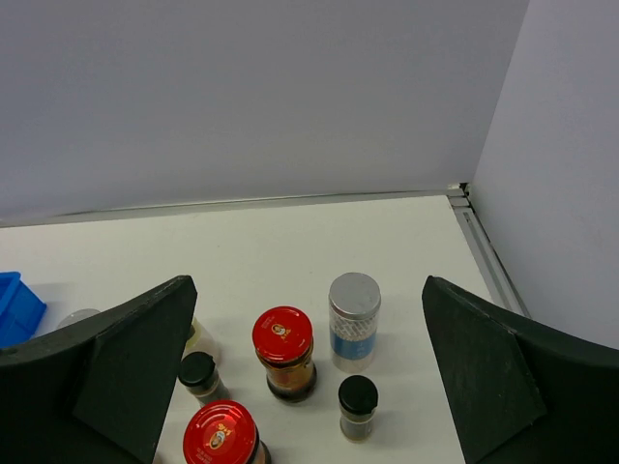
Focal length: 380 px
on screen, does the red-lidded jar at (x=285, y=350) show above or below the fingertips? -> below
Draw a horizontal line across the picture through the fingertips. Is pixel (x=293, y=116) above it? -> yes
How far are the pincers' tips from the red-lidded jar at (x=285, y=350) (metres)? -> 0.268 m
